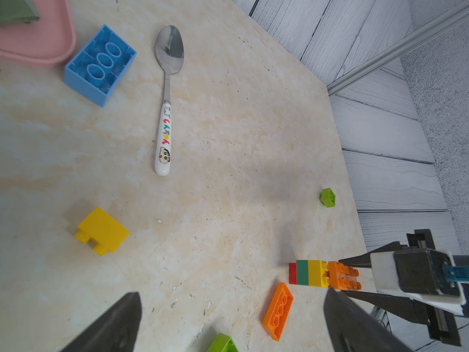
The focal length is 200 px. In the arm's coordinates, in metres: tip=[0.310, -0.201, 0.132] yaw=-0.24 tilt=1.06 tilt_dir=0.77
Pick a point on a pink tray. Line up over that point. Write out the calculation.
Pink tray: at (32, 52)
Spot straight below the gripper: (138, 284)
Gap right in the picture ≈ -0.110 m
Gap up in the picture ≈ 0.165 m
Picture right, in the arm's axes = (cos(yaw), sin(yaw)) = (cos(-0.24), sin(-0.24)) = (0.971, -0.238)
Picture up, in the arm's axes = (-sin(yaw), cos(yaw)) = (0.238, 0.971)
Move = gap right · picture right + gap up · picture up = -0.110 · (0.971, -0.238) + 0.165 · (0.238, 0.971) = (-0.068, 0.186) m
Target = tip + move = (0.310, -0.201) + (-0.068, 0.186) = (0.242, -0.015) m
Length of the move = √((-0.068)² + 0.186²) = 0.198 m
Lined up before the move (within 0.02 m)? 0.198 ≥ 0.02, so no
